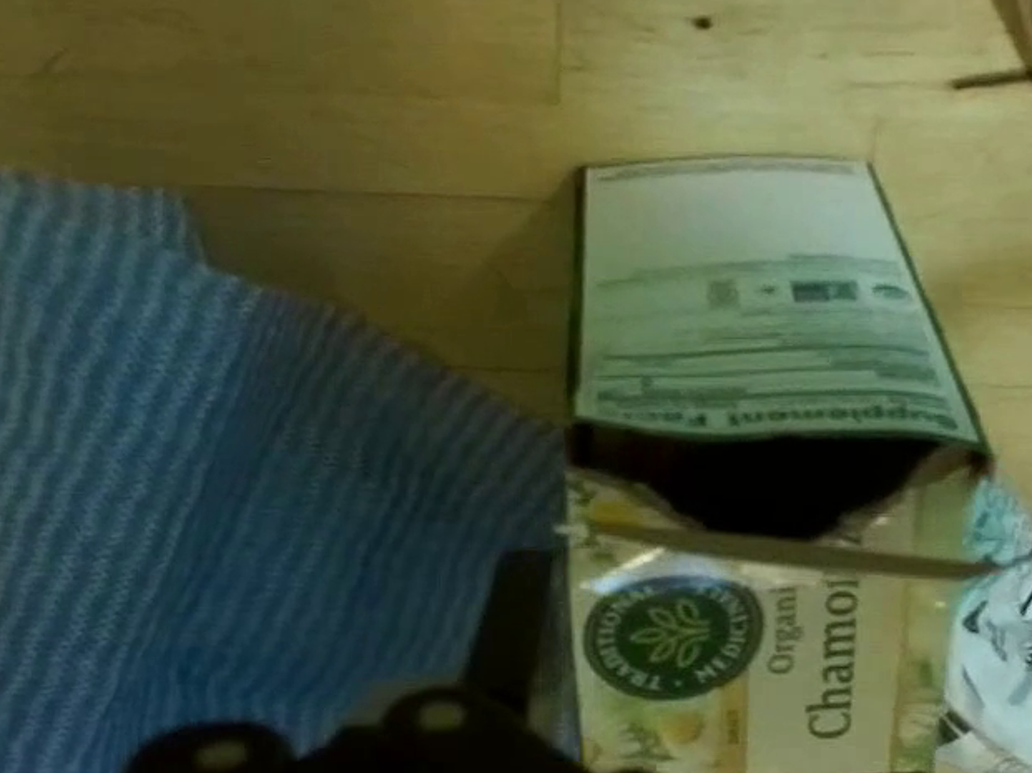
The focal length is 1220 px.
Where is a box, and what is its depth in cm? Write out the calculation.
Position in the image: (780, 452)
Edges: (569, 473), (986, 467)
Span in the image = √((986 − 569)² + (473 − 467)²) = 417 px
Actual span ≈ 6.6 cm
Distance = focal length × actual span ÷ span in the image = 1220 × 6.6 ÷ 417 = 19.3 cm
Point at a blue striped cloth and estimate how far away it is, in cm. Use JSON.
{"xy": [240, 491], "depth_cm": 30.0}
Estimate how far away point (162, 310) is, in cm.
27.6
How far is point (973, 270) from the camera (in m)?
0.296
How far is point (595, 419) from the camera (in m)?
0.193
